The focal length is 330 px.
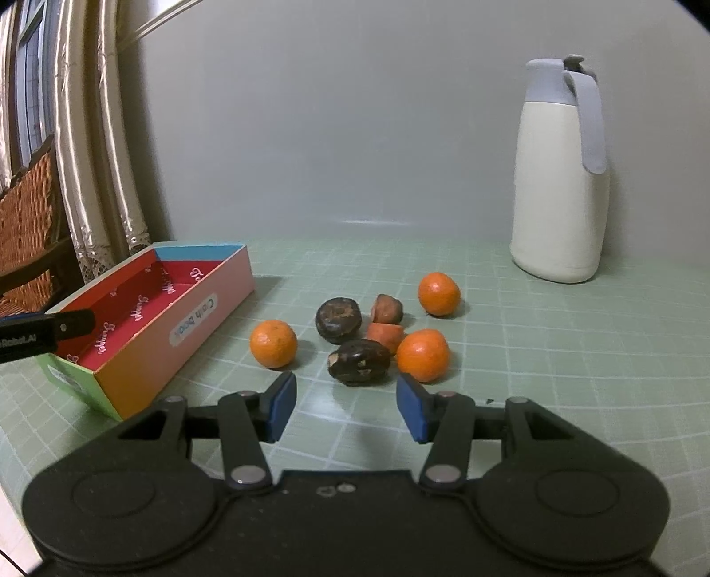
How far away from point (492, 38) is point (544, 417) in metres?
0.496

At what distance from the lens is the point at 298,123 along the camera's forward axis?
48.8 cm

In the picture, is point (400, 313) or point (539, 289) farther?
point (539, 289)

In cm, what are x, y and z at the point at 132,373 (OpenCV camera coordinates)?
(-16.3, 5.5, 20.9)

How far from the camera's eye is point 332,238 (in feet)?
1.860

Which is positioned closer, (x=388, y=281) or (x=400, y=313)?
(x=400, y=313)

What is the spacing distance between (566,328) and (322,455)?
24.3 cm

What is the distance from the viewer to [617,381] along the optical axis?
19.3 cm

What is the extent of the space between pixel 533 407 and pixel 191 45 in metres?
0.759

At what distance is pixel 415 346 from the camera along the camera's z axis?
222mm

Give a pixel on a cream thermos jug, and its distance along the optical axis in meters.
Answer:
(562, 178), 0.279 meters

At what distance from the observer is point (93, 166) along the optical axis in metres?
0.545

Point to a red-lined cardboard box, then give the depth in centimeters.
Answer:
(213, 306), 31.1 centimeters

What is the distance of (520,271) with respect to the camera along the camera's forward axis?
36.9 cm

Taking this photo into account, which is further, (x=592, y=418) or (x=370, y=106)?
(x=370, y=106)

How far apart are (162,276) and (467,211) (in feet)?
1.508

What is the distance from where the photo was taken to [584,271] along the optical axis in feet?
1.042

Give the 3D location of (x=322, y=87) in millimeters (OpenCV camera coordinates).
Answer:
(-40, -338, 443)

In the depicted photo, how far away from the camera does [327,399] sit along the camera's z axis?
228mm
